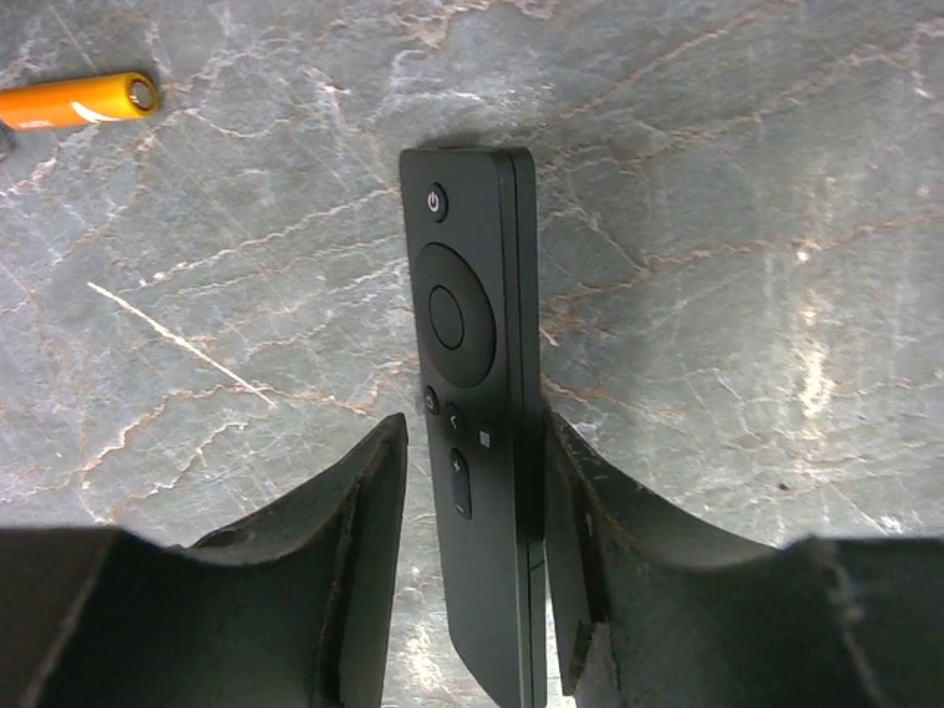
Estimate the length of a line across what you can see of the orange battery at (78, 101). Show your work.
True size ~ 1.0 cm
Edges: (76, 81), (82, 124)
Size in pixels = sqrt((82 - 76)**2 + (124 - 81)**2) = 43 px
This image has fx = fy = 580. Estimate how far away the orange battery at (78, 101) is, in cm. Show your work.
Distance = focal length * true size / size in pixels = 580 * 1.0 / 43 = 13.5 cm
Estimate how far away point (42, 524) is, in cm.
23.5
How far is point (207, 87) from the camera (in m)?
0.140
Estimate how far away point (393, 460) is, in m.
0.128
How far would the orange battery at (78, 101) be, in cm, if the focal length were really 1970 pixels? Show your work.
Distance = focal length * true size / size in pixels = 1970 * 1.0 / 43 = 45.8 cm
